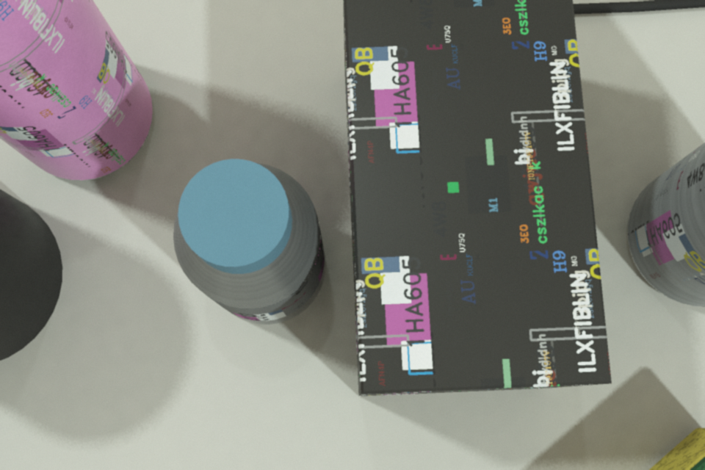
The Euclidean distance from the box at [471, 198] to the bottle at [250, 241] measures 0.064 m.
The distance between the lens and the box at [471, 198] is 0.237 m.
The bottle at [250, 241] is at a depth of 0.225 m.
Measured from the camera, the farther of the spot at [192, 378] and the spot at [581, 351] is the spot at [192, 378].
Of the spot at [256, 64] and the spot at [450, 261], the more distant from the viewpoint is the spot at [256, 64].
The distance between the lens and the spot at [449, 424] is 0.304 m.
